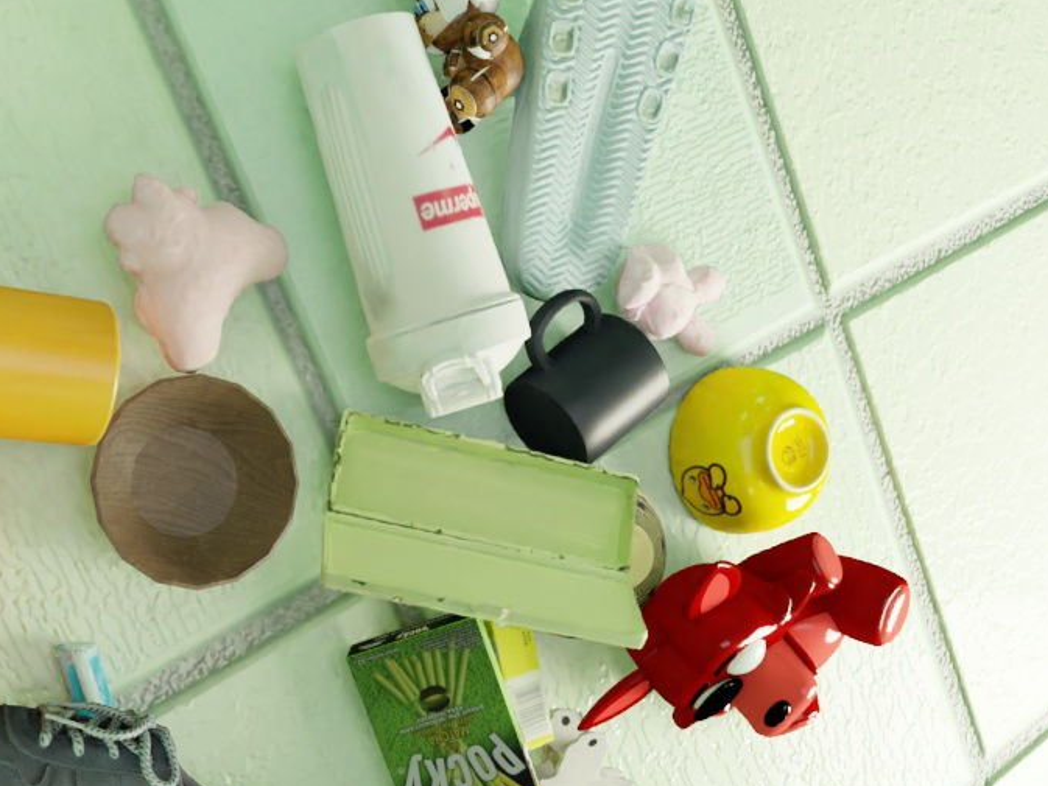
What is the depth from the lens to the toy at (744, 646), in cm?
92.1
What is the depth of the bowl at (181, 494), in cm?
78.6
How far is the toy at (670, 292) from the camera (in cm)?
94.3
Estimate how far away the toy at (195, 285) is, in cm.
76.8
